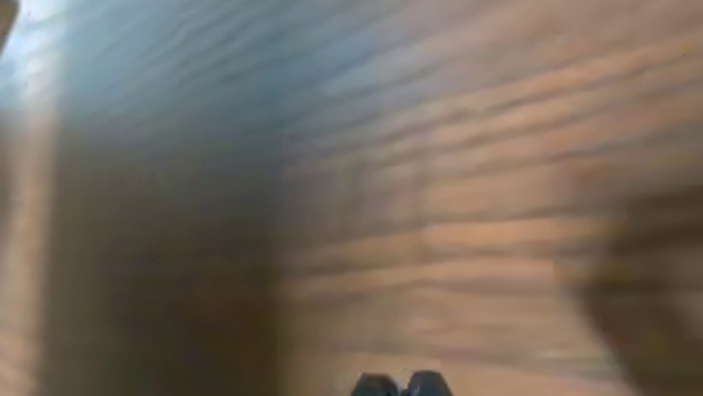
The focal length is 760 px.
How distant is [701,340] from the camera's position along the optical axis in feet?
0.332

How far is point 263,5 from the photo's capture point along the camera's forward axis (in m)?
0.207

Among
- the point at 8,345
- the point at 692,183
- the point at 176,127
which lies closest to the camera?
the point at 692,183

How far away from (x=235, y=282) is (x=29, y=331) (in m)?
0.171

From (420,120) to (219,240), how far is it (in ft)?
0.268

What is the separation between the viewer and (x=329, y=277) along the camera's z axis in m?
0.169

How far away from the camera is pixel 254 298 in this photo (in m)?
0.192

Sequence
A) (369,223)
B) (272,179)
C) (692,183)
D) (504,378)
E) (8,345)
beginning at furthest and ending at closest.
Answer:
1. (8,345)
2. (272,179)
3. (369,223)
4. (504,378)
5. (692,183)

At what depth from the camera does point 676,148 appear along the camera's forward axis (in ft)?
0.351

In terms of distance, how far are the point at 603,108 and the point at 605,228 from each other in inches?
0.74

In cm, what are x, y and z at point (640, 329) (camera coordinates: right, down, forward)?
(4.2, 1.9, 10.9)

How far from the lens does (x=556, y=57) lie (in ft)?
0.413

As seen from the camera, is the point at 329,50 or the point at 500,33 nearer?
the point at 500,33

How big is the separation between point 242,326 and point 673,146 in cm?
12.1

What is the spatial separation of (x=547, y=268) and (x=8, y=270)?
0.313 meters

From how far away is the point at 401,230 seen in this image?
0.497 ft

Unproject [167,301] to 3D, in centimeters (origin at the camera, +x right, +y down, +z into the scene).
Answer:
(-5.4, 3.0, 23.1)

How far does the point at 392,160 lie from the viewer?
15.7 cm

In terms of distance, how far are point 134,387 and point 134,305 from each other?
2.5cm

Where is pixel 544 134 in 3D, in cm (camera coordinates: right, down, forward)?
(3.3, -1.1, 12.6)

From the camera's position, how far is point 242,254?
0.199 meters

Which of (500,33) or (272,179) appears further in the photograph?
(272,179)

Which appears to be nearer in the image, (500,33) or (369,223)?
(500,33)
